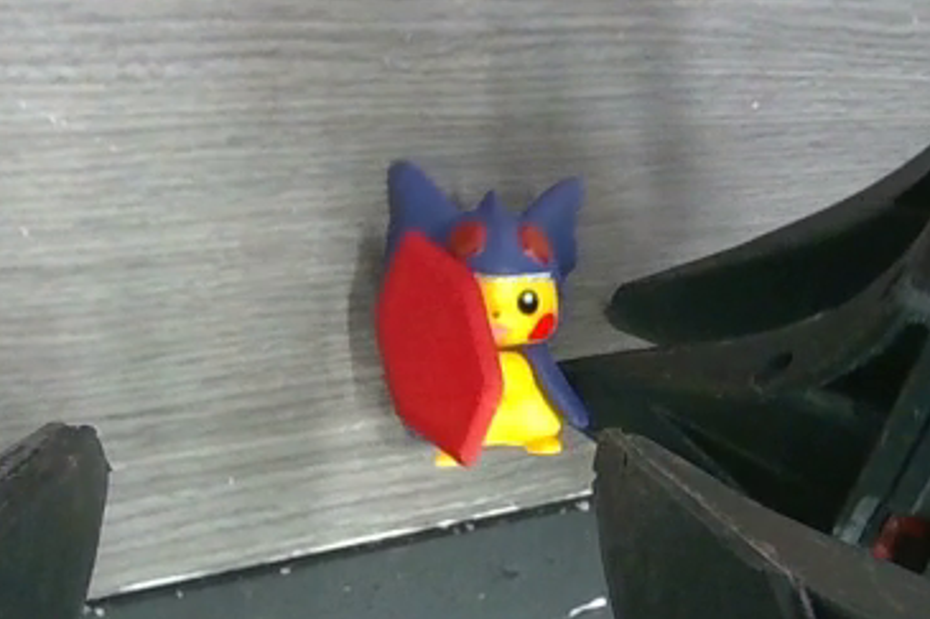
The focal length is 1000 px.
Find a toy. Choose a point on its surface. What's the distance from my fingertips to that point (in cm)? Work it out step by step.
Where the fingertips would meet: at (343, 462), depth: about 14.9 cm
Toy: at (470, 309), depth: about 21.8 cm
Forward = object depth - fingertip depth = 21.8 - 14.9 = 6.9 cm
Right of the fingertips: about 2.6 cm
Down from the fingertips: about -2.5 cm
Total distance = sqrt(forward^2 + right^2 + down^2) = sqrt(6.9^2 + 2.6^2 + (-2.5)^2) = 7.8 cm
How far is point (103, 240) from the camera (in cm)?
22.0
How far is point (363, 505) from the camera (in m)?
0.250
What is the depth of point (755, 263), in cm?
23.4
